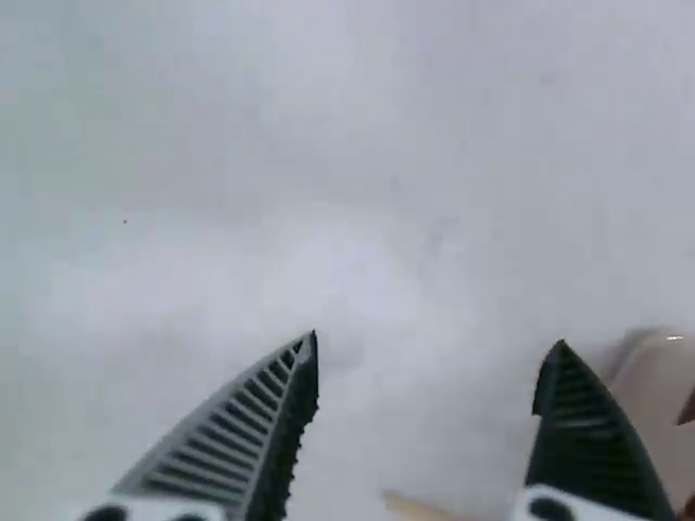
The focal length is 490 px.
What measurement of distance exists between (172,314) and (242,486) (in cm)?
9.3

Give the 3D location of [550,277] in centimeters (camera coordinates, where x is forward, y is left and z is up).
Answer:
(17.1, -7.1, -0.5)

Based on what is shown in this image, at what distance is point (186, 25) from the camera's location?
0.500 ft

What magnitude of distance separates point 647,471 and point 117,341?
0.150 meters

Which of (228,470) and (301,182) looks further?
(301,182)

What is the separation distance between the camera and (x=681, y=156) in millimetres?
170

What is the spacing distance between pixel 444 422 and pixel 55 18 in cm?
18.3

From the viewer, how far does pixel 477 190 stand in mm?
165

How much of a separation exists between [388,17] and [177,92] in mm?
71

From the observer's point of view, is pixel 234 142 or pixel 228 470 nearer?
pixel 228 470

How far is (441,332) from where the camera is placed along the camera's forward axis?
17.1cm

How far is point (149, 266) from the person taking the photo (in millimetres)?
161

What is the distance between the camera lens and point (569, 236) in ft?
0.557

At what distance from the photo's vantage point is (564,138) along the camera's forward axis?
16.5 centimetres

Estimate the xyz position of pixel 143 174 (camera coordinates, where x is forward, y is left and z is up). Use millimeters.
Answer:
(157, 65, 28)

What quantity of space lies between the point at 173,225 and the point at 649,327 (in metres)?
0.170

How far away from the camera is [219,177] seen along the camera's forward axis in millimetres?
159

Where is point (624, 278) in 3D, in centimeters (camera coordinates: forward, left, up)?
(17.4, -9.8, -0.6)

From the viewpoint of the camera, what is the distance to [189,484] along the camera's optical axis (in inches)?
3.20

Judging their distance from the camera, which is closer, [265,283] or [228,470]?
[228,470]

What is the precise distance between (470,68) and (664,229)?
0.088 meters
